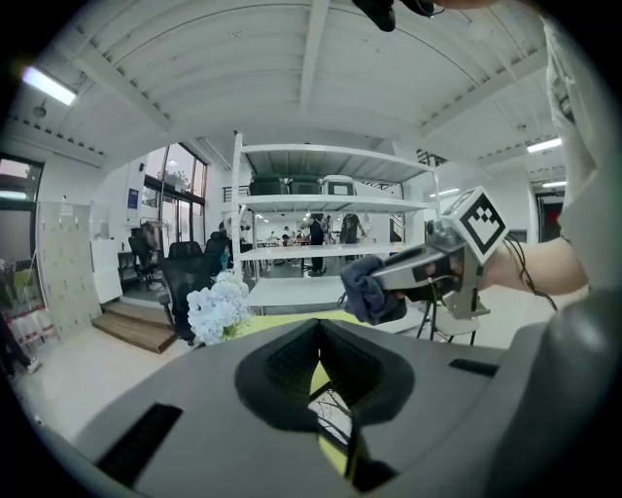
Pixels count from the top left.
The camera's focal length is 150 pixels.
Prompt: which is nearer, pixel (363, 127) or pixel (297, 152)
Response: Pixel (297, 152) is in front.

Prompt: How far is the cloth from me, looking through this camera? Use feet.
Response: 0.6 feet.

